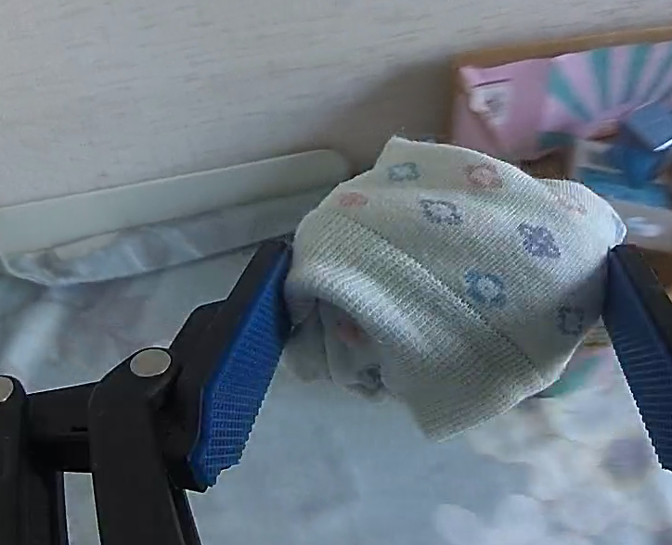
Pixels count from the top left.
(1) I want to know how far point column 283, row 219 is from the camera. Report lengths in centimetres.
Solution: 34.9cm
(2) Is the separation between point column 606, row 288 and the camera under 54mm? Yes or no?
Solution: no
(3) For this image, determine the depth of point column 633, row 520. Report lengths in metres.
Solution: 0.252m
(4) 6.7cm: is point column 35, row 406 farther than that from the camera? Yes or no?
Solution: yes
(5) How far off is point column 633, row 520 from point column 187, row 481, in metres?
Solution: 0.263m
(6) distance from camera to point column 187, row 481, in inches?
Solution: 3.1in
